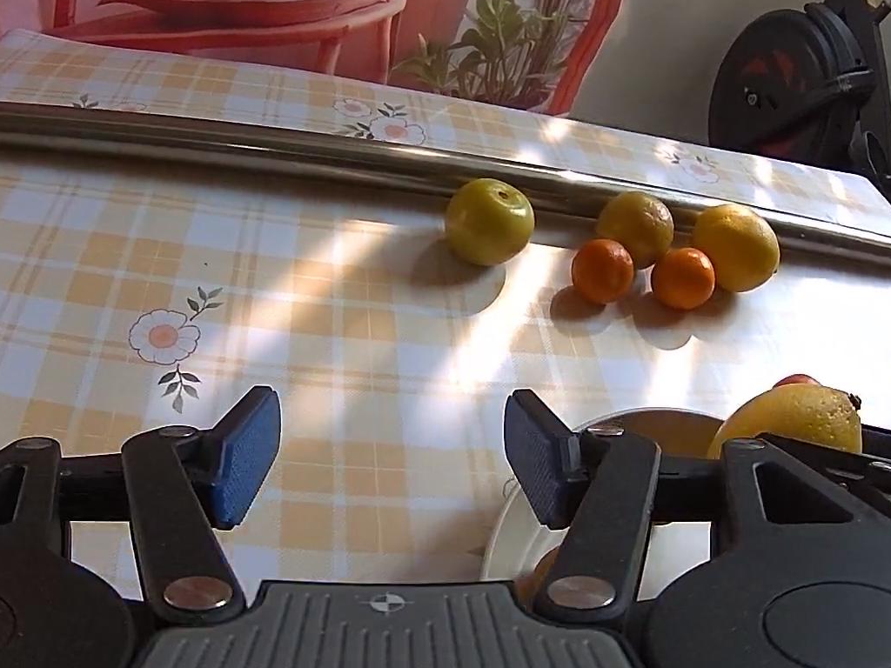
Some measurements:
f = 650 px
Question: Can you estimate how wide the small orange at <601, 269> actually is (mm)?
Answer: 35 millimeters

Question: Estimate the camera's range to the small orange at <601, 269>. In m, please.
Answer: 0.332 meters

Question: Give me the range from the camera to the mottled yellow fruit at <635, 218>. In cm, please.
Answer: 35.1 centimeters

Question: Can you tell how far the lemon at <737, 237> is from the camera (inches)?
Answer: 13.9 inches

